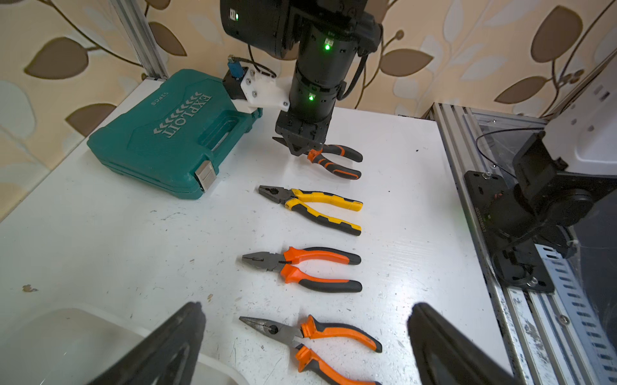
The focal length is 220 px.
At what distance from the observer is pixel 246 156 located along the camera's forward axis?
407 mm

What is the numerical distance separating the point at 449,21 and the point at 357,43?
36.3 centimetres

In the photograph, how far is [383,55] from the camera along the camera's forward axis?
0.48m

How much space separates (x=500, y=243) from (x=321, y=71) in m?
0.35

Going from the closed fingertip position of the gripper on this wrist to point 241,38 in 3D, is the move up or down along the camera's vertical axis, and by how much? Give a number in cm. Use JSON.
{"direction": "up", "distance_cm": 19.1}

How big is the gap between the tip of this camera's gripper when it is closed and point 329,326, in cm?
18.6

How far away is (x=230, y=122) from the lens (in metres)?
0.41

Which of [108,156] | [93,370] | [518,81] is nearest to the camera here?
[93,370]

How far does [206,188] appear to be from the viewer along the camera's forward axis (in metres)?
0.35

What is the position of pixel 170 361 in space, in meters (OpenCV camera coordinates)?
(-0.047, 0.055, 0.074)

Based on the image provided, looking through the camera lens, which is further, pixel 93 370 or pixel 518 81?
pixel 518 81

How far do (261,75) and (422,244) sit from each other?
32.7cm

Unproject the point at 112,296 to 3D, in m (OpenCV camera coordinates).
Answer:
(-0.242, 0.123, 0.267)

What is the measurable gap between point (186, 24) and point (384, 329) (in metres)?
0.69

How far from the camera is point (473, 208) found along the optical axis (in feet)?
1.22

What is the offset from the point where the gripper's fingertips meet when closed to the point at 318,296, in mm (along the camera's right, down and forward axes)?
(14, 80, 187)

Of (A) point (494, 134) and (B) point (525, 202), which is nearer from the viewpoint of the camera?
(B) point (525, 202)

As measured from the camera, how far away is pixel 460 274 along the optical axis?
0.31 metres

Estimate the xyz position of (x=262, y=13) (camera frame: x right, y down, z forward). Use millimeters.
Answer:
(-41, -148, 193)

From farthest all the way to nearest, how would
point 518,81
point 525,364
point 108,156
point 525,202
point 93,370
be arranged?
point 518,81 > point 108,156 > point 525,202 > point 525,364 > point 93,370

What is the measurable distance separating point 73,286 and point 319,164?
370 mm

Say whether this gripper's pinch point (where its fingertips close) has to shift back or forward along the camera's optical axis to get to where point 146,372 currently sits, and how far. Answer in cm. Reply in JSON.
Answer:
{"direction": "back", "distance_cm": 3.3}

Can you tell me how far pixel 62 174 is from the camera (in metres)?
0.36

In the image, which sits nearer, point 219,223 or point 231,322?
point 231,322

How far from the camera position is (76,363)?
22.8 centimetres

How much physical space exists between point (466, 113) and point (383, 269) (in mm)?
455

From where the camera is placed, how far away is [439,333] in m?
0.07
